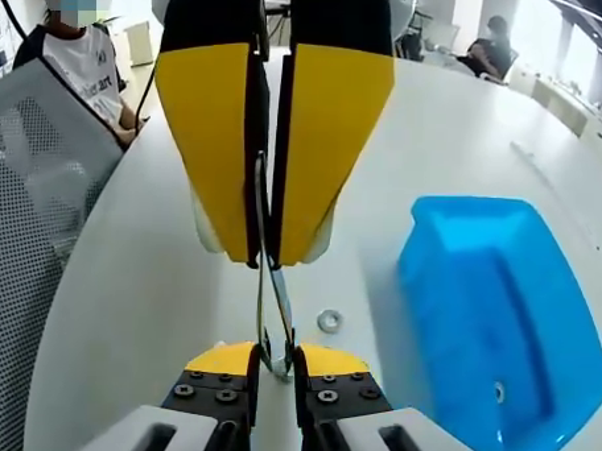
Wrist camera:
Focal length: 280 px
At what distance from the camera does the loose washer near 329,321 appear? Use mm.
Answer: 157 mm.
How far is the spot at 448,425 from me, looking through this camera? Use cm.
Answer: Close to 10.3 cm.
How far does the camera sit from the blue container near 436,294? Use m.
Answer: I'd estimate 0.136 m.
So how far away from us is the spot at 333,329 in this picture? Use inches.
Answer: Close to 6.1 in.
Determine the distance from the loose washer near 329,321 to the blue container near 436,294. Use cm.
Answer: Close to 6.3 cm.
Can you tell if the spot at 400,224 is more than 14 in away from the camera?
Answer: no
